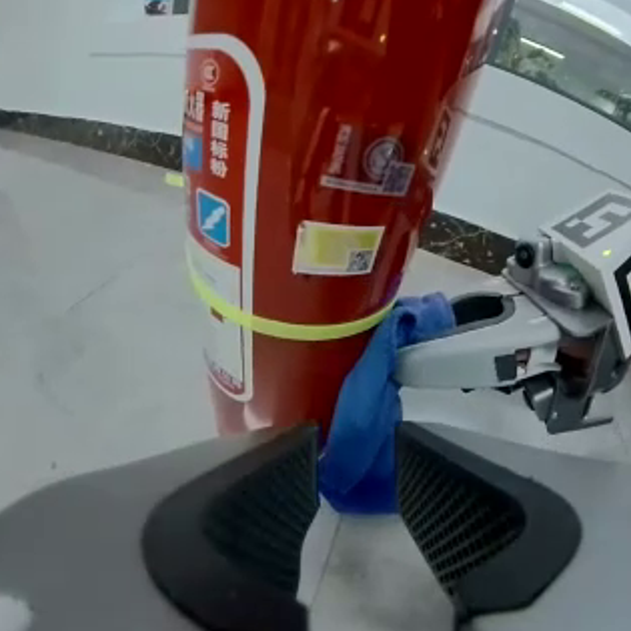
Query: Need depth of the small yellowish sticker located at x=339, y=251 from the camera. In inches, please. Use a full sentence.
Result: From the lens, the small yellowish sticker located at x=339, y=251 is about 4.5in away.
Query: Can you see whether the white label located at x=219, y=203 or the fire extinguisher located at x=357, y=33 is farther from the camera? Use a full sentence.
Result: Checking the white label located at x=219, y=203 against the fire extinguisher located at x=357, y=33, the farther from the camera turns out to be the white label.
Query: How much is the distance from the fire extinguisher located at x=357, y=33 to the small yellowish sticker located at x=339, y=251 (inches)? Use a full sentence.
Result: The direct distance between the fire extinguisher located at x=357, y=33 and the small yellowish sticker located at x=339, y=251 works out to 2.9in.
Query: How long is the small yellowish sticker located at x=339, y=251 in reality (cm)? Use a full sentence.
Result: Physically, the small yellowish sticker located at x=339, y=251 is about 3.2cm in length.
